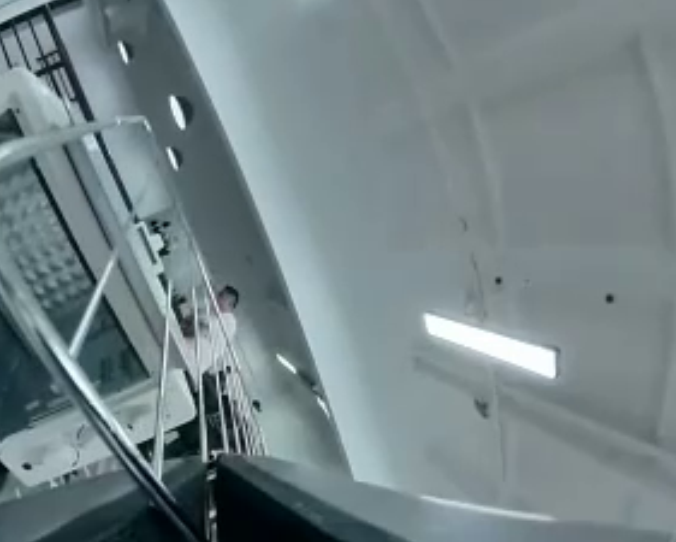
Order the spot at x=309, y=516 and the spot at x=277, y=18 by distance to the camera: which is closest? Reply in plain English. That's the spot at x=309, y=516.
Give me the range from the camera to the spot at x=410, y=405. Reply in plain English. The spot at x=410, y=405 sits about 488 cm away.
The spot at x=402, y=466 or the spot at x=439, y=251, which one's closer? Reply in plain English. The spot at x=439, y=251, I think.
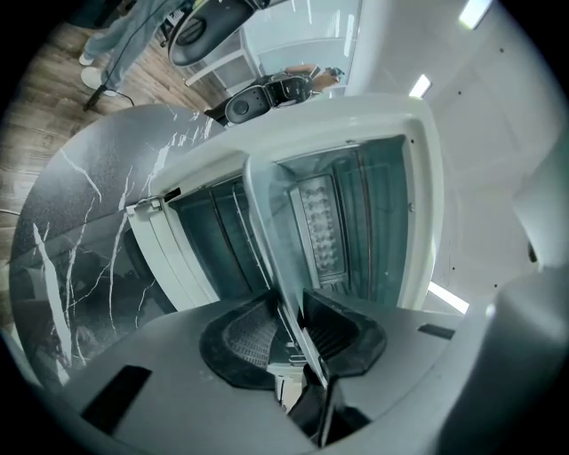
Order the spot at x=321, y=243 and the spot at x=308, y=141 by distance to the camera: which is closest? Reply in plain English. That's the spot at x=308, y=141.
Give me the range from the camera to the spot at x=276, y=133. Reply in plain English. The spot at x=276, y=133 sits about 7 cm away.
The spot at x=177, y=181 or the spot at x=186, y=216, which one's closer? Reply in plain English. The spot at x=177, y=181, I think.
